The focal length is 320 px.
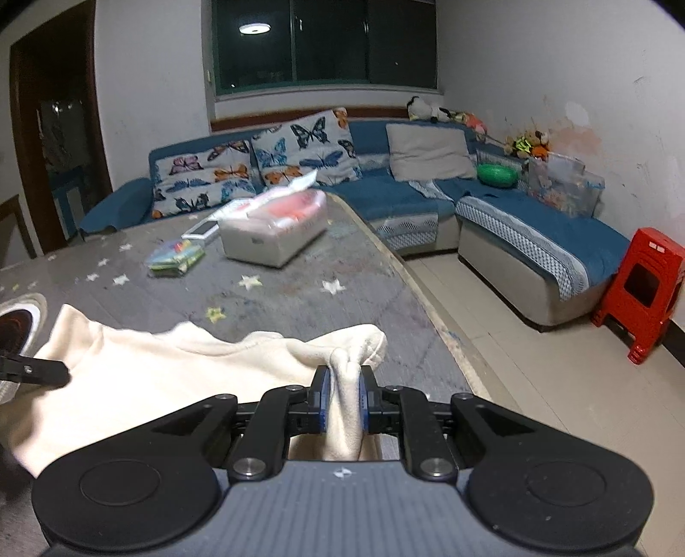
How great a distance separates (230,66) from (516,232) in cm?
252.3

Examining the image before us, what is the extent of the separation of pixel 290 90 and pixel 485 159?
1583 millimetres

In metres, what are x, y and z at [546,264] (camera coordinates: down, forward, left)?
(-0.123, 1.048, -0.796)

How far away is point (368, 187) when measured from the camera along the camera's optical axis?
1740 millimetres

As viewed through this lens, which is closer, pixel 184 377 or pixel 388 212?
pixel 184 377

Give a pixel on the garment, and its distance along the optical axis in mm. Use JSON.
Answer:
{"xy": [171, 377], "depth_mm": 179}

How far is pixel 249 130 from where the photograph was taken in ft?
5.744

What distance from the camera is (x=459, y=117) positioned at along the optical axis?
2.087 meters

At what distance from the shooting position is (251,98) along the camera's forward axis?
205.7 cm

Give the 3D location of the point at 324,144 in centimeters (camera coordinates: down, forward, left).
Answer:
(-91.8, 177.2, 10.9)

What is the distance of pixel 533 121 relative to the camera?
1632 mm

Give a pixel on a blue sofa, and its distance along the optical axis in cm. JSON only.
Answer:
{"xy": [428, 202], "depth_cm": 154.4}

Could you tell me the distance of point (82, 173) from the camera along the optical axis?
8.237ft

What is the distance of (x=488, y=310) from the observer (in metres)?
1.328

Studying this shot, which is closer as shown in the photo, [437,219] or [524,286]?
[524,286]

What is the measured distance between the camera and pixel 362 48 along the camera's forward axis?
2237 mm

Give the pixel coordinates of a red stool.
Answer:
(642,291)

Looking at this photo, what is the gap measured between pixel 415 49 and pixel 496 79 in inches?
38.88

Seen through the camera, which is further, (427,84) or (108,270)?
(427,84)

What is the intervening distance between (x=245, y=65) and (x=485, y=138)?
6.741 ft
